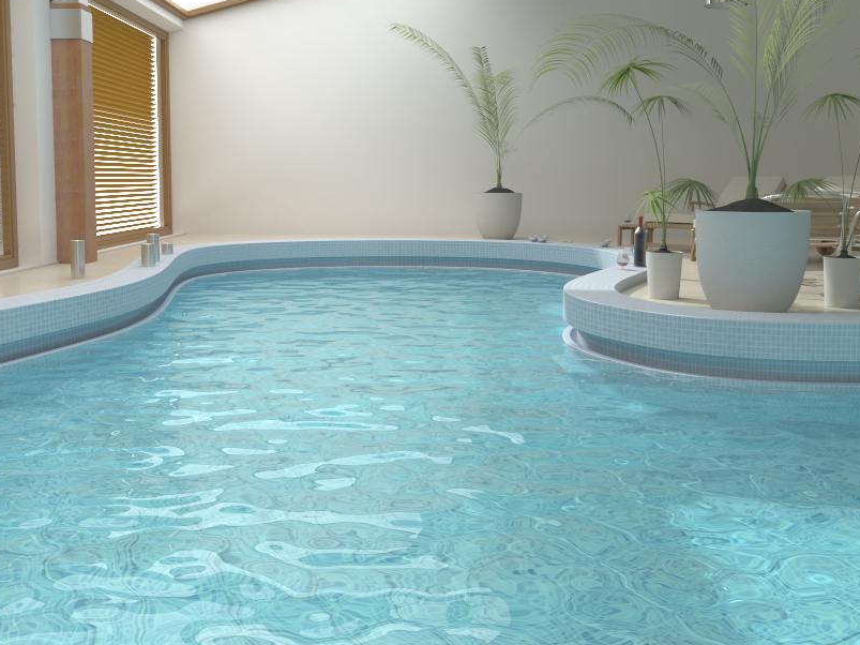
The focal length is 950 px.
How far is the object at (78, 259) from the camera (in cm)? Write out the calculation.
Edge pixels: (77, 239), (78, 278)
Physical size ≈ 33.1 cm
Size in pixels = √((78 − 77)² + (278 − 239)²) = 39 px
Depth = focal length × physical size / size in pixels = 950 × 33.1 / 39 = 806.3 cm
